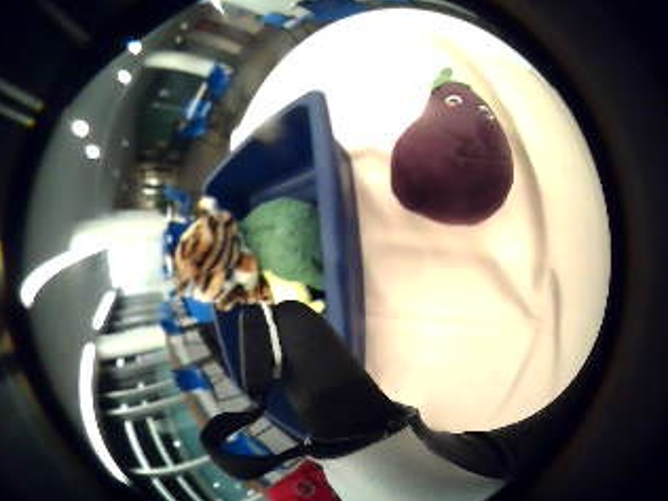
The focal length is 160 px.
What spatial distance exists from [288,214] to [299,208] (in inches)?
0.56

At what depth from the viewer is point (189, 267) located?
4.67 inches

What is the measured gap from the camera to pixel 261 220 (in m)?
0.191

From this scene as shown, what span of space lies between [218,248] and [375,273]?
6.82 inches

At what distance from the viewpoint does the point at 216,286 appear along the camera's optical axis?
0.439 ft

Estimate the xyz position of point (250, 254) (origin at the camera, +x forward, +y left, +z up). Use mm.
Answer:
(175, 96, -6)

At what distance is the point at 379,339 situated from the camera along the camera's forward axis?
0.655 ft

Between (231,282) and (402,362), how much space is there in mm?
233

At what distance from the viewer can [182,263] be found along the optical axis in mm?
118

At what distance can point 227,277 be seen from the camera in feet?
0.477

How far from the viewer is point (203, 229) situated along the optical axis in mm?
121

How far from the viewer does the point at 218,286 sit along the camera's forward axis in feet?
0.446

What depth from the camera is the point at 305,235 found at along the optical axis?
178 mm

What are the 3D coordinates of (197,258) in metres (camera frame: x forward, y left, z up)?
(0.121, 0.127, -0.010)

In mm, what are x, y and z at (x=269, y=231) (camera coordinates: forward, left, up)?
(183, 75, 23)
